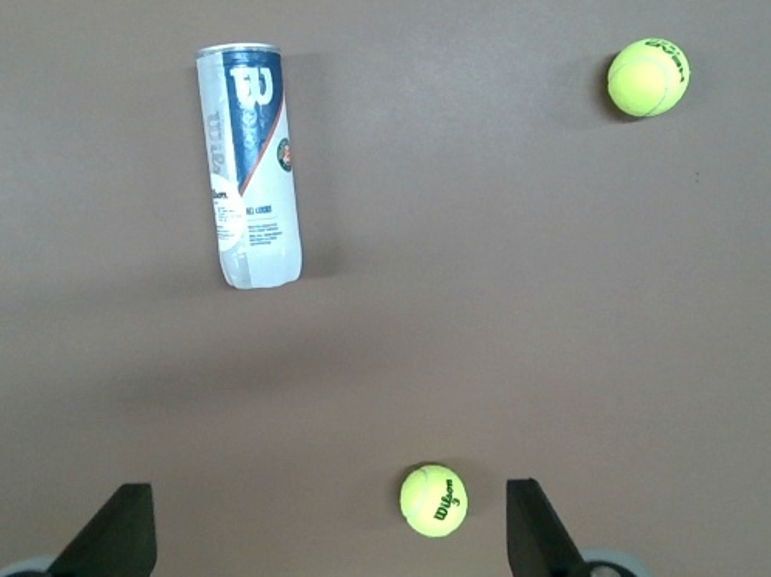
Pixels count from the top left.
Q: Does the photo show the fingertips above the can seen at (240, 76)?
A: no
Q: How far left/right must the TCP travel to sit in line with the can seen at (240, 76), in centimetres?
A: left 9.2 centimetres
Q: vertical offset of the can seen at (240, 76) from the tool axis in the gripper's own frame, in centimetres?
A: up 18.0 centimetres
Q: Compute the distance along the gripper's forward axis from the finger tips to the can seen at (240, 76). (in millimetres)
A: 349 millimetres
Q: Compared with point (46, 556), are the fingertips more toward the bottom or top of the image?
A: top
